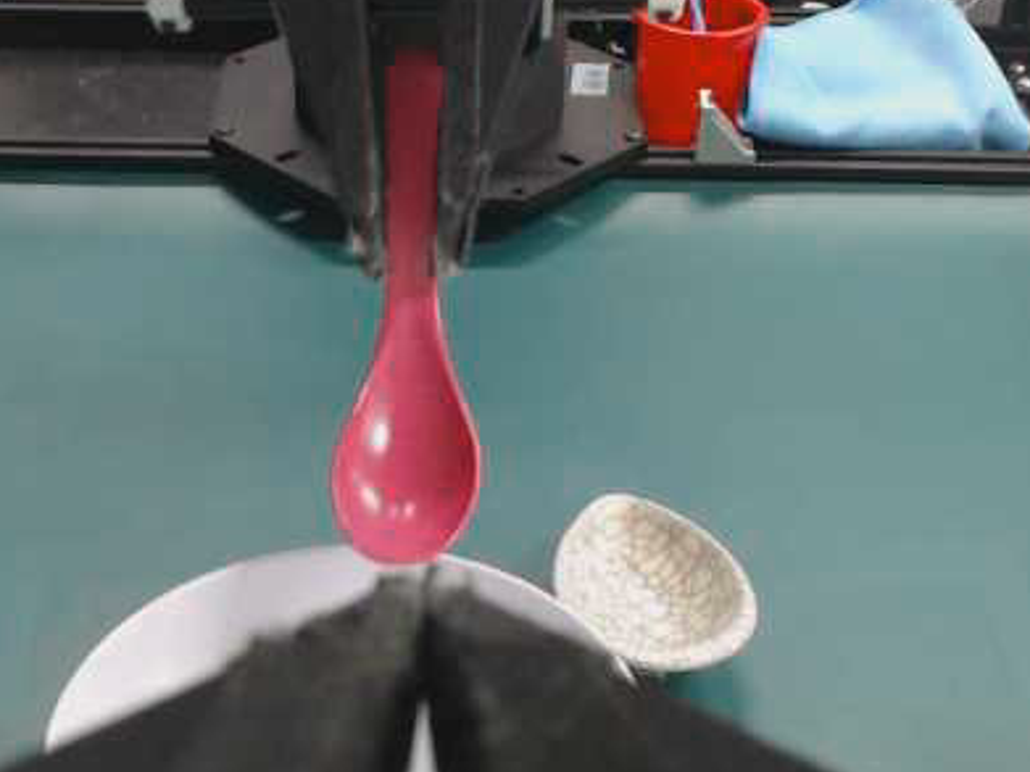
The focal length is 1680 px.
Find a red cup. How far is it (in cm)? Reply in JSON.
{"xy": [699, 61], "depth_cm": 74.7}
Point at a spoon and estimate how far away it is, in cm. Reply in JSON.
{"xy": [406, 454], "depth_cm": 33.2}
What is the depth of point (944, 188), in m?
0.742
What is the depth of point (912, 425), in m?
0.605
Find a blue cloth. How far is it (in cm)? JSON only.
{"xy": [894, 67], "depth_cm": 78.3}
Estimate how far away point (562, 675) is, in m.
0.093
